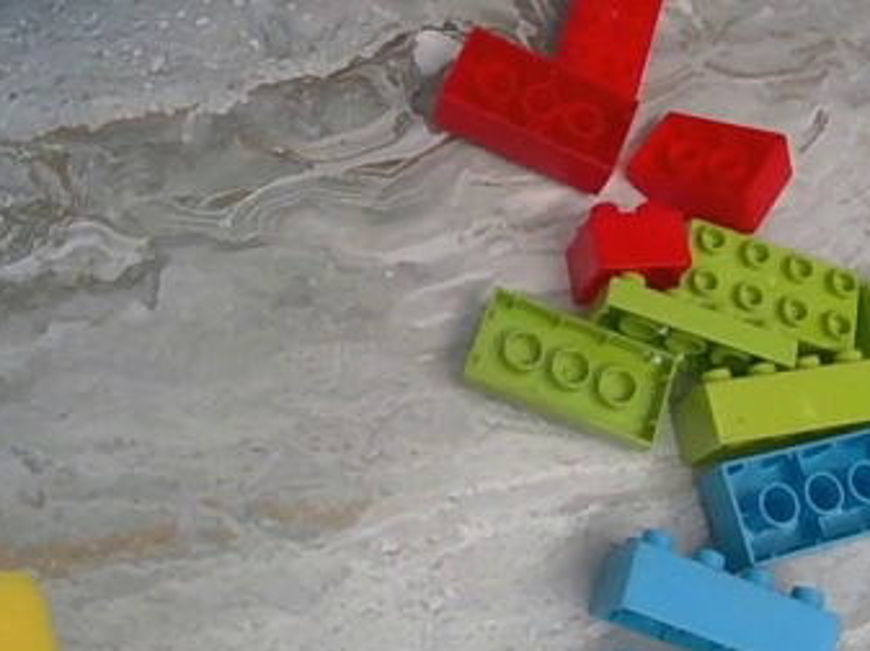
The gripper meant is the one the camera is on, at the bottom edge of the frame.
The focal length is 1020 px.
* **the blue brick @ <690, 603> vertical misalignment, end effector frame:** Down 137 mm.
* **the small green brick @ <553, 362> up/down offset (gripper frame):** Down 98 mm.
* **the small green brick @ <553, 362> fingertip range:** 226 mm.
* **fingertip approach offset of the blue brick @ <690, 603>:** 142 mm.
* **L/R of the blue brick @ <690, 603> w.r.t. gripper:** Right.
